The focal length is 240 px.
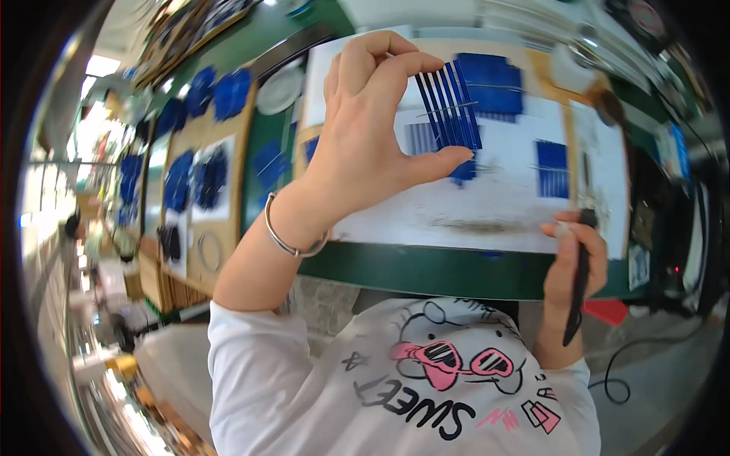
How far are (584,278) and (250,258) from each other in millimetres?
311

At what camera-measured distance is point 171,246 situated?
1.324ft

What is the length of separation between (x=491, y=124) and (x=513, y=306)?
32.1 cm

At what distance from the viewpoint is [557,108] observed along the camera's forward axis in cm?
20.1

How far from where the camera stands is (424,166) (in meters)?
0.15

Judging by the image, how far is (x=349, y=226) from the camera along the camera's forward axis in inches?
11.24

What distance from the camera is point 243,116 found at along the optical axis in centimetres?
33.9

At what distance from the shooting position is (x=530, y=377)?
0.655 ft

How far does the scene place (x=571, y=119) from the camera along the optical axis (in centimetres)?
19.9

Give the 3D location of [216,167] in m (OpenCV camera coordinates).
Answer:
(-0.304, -0.119, 0.345)

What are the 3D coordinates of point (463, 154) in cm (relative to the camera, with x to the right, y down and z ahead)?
(6.0, -5.5, 15.4)

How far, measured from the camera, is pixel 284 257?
0.19 metres

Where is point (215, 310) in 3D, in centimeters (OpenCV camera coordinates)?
(-18.5, 9.0, 20.6)

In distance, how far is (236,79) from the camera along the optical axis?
33.0cm

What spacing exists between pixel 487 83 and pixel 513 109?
0.04 metres
